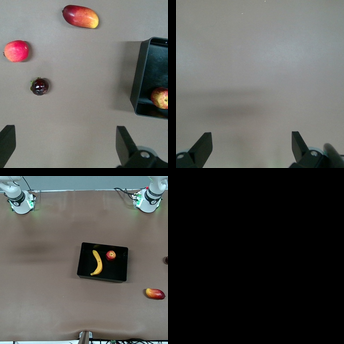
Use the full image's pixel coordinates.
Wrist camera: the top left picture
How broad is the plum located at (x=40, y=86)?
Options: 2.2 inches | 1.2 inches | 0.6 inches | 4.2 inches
2.2 inches
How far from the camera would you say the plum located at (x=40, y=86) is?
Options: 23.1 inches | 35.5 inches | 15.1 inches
23.1 inches
